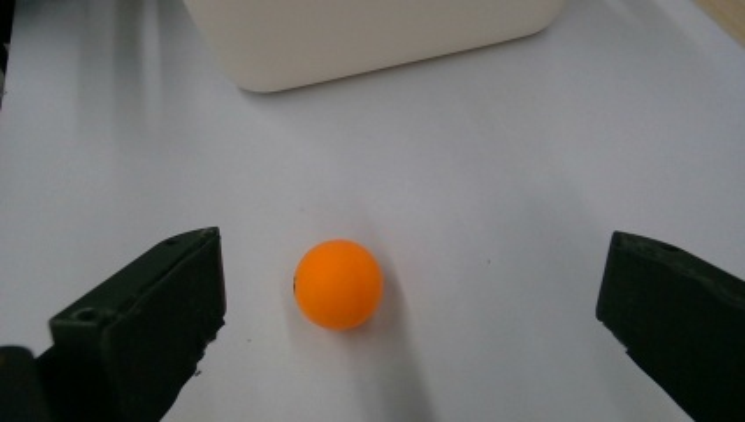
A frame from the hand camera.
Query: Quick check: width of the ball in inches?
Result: 1.5
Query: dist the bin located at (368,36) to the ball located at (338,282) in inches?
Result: 5.9
